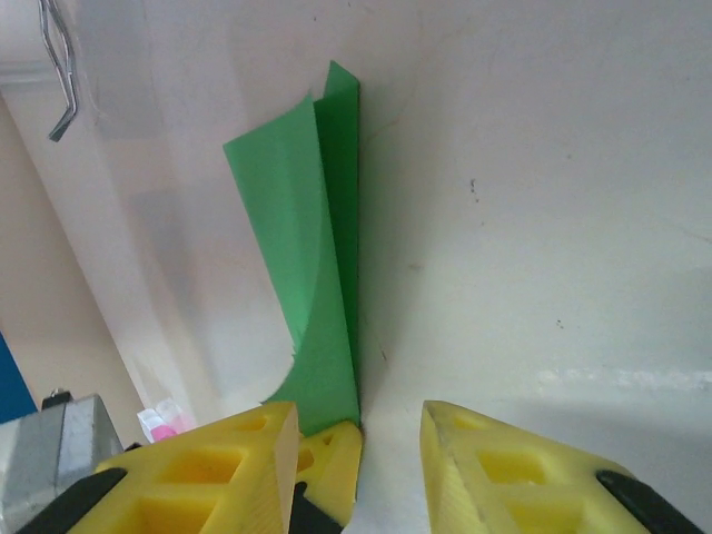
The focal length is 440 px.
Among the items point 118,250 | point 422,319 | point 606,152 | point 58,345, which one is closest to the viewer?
point 606,152

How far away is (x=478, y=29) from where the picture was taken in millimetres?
100

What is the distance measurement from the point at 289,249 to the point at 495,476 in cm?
13.9

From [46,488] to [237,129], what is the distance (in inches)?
5.76

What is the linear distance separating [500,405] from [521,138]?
0.080 metres

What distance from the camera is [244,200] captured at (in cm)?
20.8

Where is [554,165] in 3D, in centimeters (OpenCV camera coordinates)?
(4.5, -2.3, 9.8)

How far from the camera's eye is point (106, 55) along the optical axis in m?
0.280

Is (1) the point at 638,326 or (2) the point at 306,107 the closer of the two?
(1) the point at 638,326

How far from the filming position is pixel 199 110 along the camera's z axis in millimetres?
214

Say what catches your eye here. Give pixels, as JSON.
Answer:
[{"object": "paper", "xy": [312, 245]}]

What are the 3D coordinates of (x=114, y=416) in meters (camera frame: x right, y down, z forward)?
(-0.393, 0.245, 0.710)

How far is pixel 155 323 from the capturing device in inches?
17.42

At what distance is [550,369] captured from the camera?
11.7 cm

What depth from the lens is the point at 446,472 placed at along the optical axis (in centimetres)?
7.0

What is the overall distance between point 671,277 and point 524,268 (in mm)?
32

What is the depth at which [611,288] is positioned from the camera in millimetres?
98

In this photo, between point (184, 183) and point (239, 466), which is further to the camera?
point (184, 183)
